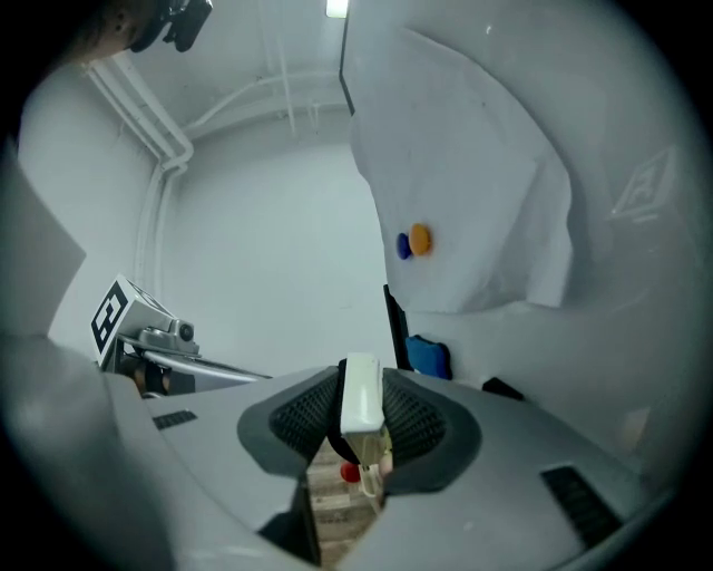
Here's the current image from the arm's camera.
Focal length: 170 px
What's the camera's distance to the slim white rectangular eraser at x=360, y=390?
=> 0.097 meters
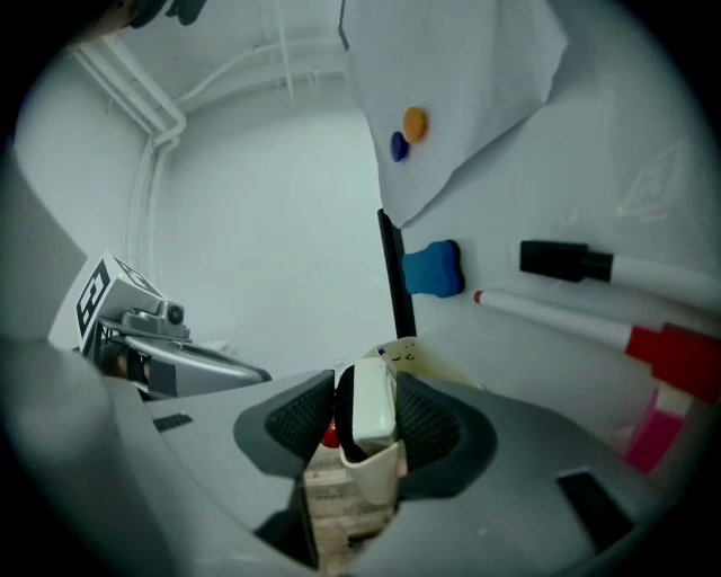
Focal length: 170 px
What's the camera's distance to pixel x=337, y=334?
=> 1.392 meters
